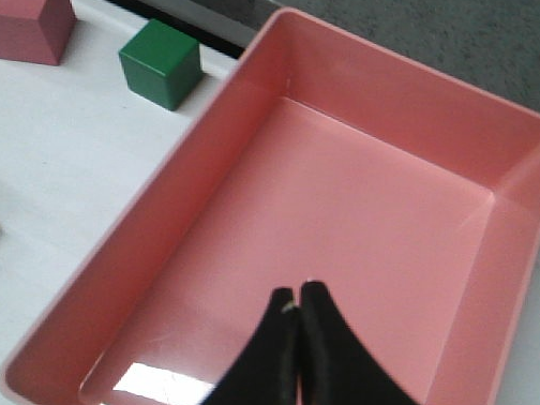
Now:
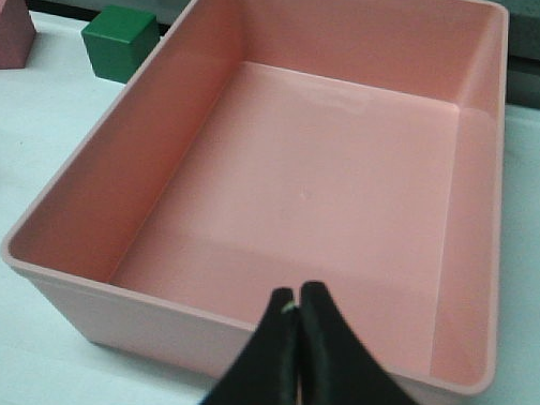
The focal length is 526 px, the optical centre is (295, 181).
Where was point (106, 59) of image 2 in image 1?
[141, 80]
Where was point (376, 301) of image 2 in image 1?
out of view
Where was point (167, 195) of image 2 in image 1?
[179, 256]
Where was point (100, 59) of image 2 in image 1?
[134, 78]
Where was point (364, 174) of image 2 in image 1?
[380, 264]
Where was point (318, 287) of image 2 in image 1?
on the gripper
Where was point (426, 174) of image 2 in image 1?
[443, 276]
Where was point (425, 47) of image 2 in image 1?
[475, 139]
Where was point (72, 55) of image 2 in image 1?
[108, 56]
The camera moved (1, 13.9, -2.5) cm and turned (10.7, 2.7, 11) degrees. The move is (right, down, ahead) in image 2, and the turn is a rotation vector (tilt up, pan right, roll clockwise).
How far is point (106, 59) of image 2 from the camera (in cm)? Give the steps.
In image 1: (141, 80)
Lens distortion: small
With the camera's turn undone = (141, 80) rotated by (-10.7, -2.7, -11) degrees = (109, 212)
Parallax in y = 212 - 59 = 153 px
Pixels from centre = 212 - 181 = 31 px
Depth = (focal length * move down - pixels from centre * move ahead) / parallax = (526 * 13.9 - 31 * (-2.5)) / 153 = (7311.4 - (-77.5)) / 153 = 7388.9 / 153 = 48.3 cm
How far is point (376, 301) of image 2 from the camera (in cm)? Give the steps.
In image 1: out of view, so can't triangulate
Depth by eye ≈ 35.9 cm
